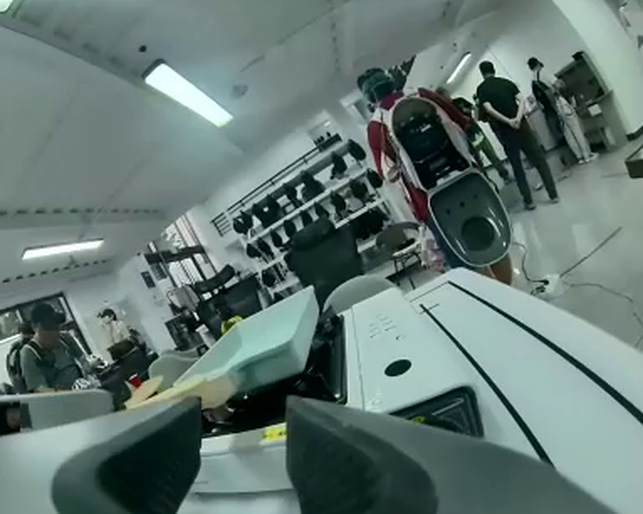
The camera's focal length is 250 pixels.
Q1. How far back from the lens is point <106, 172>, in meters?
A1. about 2.055 meters

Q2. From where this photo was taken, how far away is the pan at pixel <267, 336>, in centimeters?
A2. about 38.0 centimeters

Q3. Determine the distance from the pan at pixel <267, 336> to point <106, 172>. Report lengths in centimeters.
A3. about 297.1 centimeters

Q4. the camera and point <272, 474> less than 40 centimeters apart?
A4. yes

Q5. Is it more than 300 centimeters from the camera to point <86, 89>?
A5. no

